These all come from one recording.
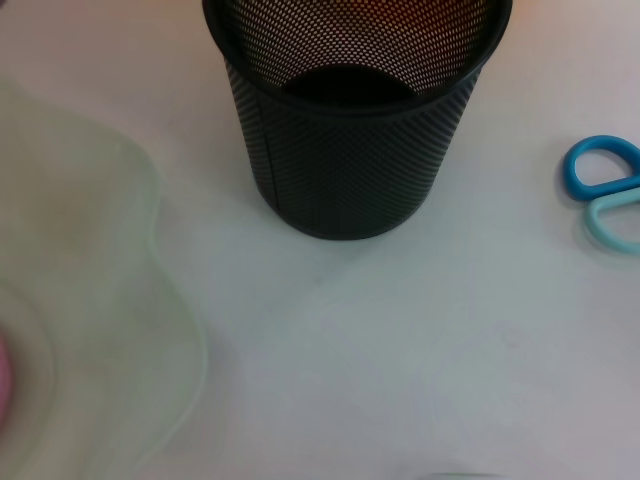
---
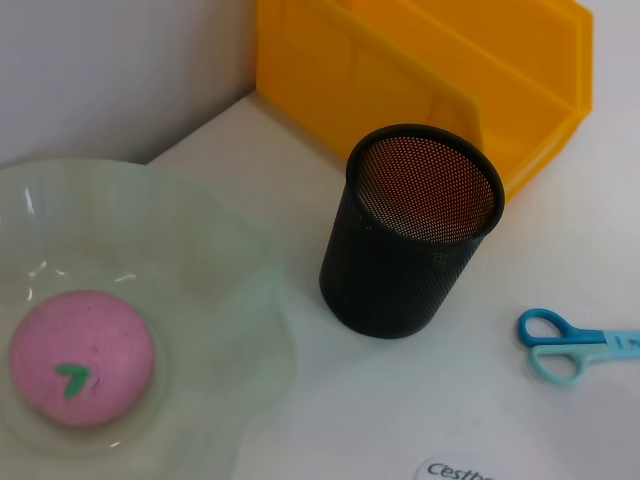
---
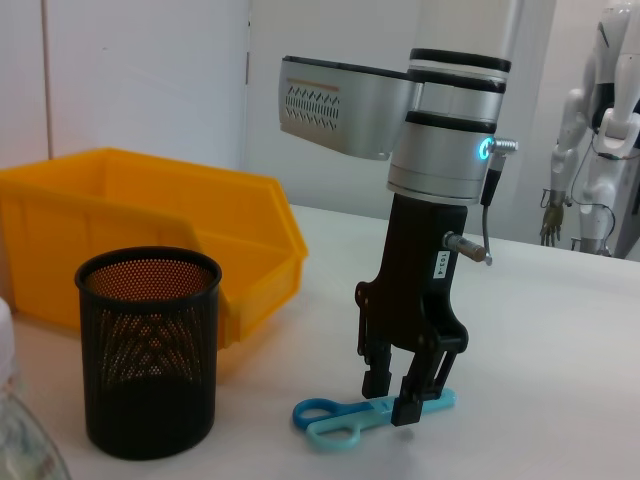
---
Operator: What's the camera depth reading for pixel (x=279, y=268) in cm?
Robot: 48.5 centimeters
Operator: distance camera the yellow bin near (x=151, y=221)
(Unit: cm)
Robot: 41.3 centimeters
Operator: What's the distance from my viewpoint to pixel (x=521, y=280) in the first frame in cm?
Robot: 24.2 centimeters
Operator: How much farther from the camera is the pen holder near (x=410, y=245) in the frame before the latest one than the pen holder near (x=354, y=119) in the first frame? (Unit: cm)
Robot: 13.9 centimeters
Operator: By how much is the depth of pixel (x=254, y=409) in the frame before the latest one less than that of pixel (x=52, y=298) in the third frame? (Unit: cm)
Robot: 19.2 centimeters
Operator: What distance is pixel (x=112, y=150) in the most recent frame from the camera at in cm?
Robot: 56.7 centimeters
